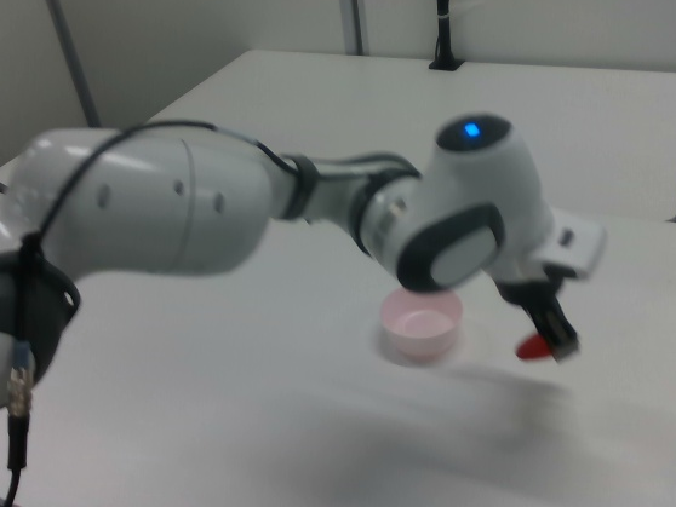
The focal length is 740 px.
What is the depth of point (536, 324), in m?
0.827
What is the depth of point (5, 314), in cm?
45.4
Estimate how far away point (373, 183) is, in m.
0.724
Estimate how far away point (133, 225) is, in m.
0.512
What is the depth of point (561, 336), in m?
0.787
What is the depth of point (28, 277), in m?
0.473
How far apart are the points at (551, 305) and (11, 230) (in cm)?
54.5
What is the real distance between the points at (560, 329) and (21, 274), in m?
0.552
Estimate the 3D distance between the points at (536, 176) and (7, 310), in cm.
47.0
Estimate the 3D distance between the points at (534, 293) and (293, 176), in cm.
28.8
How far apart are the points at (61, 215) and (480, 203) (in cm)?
36.0
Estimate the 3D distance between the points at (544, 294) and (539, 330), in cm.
7.2
